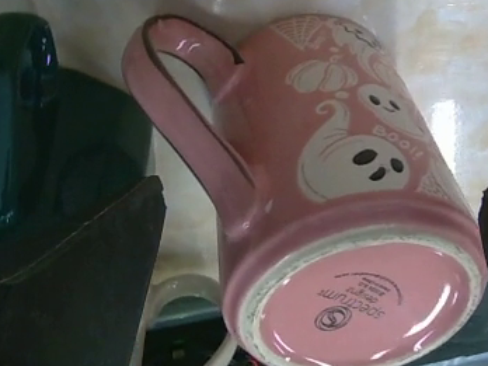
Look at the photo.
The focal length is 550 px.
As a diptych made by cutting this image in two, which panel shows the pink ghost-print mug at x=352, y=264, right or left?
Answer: Right
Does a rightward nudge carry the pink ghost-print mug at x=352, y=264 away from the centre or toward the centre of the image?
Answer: Away from the centre
